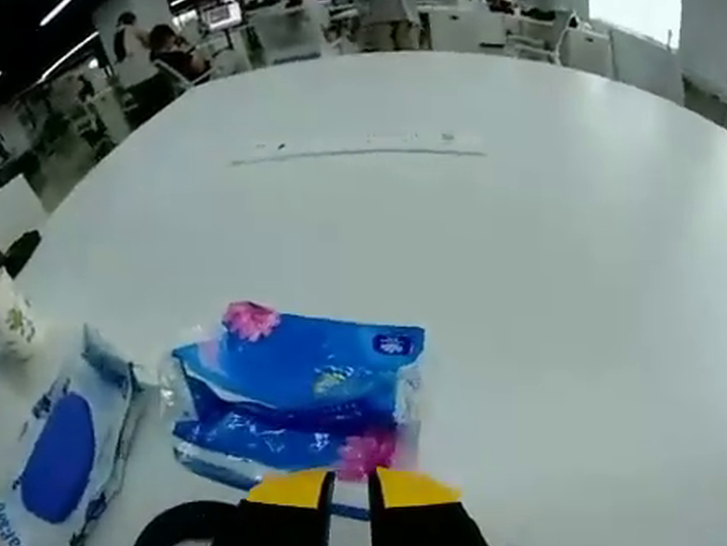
1. For point (507,147) and the tissue pack at (301,387), which is farther from the camera?
Point (507,147).
2. What's the camera's distance to point (599,312)? No need to be exact.
About 20 centimetres.
3. Distance of point (318,301) from the lens? No need to be exact.
About 23 centimetres.
4. how far away is point (482,520) from the camera in this shot
No need to be exact.
About 12 centimetres.
